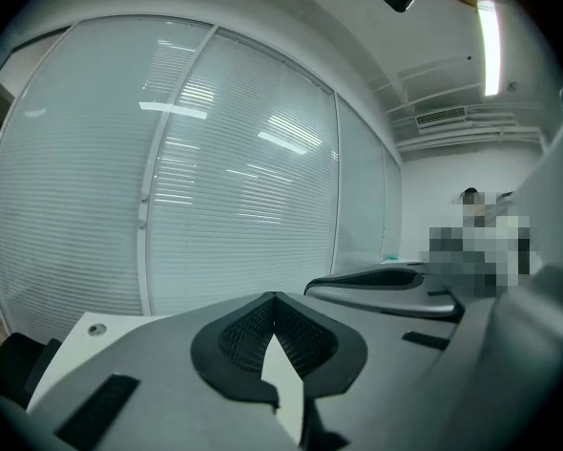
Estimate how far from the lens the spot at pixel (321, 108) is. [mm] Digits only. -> 910
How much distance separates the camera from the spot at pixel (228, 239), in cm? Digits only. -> 62
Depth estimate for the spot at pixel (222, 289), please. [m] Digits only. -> 0.61
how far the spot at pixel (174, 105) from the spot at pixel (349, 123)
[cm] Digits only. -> 141
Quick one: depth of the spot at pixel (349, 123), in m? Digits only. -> 1.14
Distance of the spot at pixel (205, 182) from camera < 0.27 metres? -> No
